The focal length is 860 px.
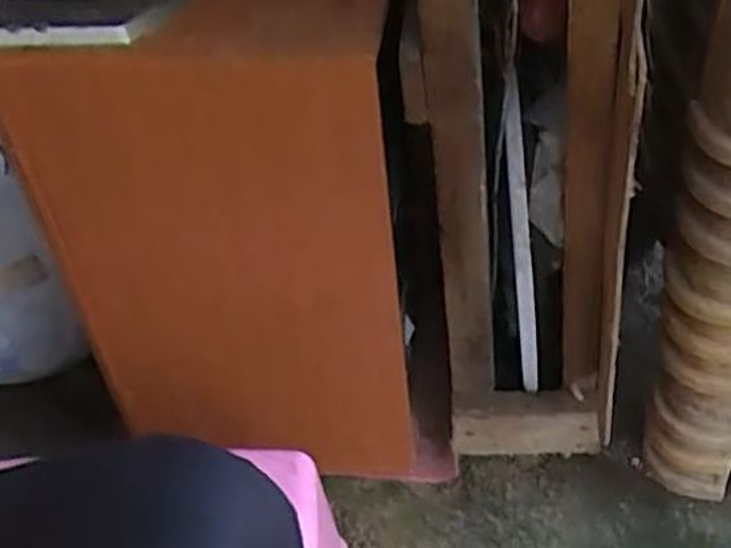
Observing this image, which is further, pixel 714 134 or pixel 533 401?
pixel 533 401

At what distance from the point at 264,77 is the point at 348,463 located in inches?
13.94

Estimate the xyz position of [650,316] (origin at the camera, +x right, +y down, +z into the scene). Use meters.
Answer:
(0.326, 0.049, 0.963)

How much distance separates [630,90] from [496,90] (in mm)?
191

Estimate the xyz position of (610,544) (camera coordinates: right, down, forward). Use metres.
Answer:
(0.206, 0.228, 0.710)

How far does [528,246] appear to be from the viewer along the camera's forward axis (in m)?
0.65

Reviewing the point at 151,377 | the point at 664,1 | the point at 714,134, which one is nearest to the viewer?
the point at 714,134

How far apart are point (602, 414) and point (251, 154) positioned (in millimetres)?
321

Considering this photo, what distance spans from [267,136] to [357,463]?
312 millimetres

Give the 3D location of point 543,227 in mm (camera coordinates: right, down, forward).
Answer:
(139, -36, 667)

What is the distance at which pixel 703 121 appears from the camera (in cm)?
51.3

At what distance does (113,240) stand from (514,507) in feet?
1.32

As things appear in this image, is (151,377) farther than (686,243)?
Yes

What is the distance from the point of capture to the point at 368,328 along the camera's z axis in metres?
0.65

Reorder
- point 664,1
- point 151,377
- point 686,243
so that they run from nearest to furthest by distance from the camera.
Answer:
point 686,243
point 664,1
point 151,377

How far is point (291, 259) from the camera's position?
24.62 inches

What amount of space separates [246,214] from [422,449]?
1.004 feet

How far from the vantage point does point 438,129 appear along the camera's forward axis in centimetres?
61.7

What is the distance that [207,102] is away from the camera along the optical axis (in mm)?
546

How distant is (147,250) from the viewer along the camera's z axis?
2.139ft

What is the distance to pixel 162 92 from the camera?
556 mm

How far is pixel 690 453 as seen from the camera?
68.1cm

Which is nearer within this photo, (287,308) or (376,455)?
(287,308)
